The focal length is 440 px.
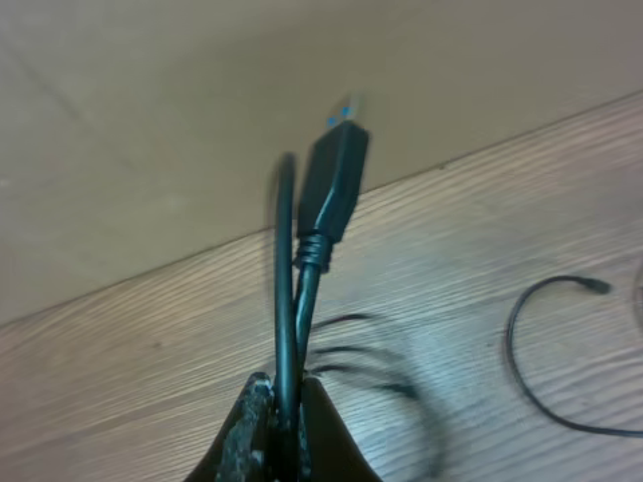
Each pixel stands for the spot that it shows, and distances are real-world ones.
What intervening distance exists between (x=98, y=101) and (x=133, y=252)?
229 mm

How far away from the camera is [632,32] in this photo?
422 millimetres

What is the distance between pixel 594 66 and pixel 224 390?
0.51 meters

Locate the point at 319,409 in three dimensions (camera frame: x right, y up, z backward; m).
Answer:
(0.000, -0.029, -0.075)

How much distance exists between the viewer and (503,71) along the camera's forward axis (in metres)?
0.42

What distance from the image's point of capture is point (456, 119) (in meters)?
0.46

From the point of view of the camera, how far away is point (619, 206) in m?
0.47

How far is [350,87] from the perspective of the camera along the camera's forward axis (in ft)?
1.24

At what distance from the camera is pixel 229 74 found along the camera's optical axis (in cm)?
32.9

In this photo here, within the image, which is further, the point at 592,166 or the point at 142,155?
the point at 592,166

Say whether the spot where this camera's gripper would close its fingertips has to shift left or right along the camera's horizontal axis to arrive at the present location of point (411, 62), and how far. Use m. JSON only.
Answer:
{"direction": "right", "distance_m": 0.082}

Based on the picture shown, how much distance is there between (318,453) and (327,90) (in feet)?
1.15

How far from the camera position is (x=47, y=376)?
0.52m

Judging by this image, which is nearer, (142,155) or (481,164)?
(142,155)

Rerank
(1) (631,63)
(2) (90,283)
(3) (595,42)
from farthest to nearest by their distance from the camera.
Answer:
(2) (90,283)
(1) (631,63)
(3) (595,42)

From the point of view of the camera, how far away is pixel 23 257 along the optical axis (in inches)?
17.72

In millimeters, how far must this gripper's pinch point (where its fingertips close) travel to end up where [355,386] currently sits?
374

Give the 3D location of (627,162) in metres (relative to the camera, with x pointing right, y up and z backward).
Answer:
(0.329, 0.085, -0.485)

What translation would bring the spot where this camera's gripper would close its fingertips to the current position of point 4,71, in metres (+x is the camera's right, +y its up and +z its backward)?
(-0.204, 0.147, -0.178)

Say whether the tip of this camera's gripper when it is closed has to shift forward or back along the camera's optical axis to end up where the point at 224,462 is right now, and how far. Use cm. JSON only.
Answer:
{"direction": "back", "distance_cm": 3.6}

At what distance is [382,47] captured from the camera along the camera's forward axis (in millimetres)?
350

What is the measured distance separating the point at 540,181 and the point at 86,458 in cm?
59.6

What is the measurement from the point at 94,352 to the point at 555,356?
0.51m

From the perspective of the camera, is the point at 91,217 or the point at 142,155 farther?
the point at 91,217

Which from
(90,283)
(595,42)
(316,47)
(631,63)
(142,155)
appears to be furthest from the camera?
(90,283)

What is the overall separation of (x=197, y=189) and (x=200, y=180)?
15mm

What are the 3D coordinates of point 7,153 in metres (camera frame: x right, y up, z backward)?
(-0.250, 0.070, -0.329)
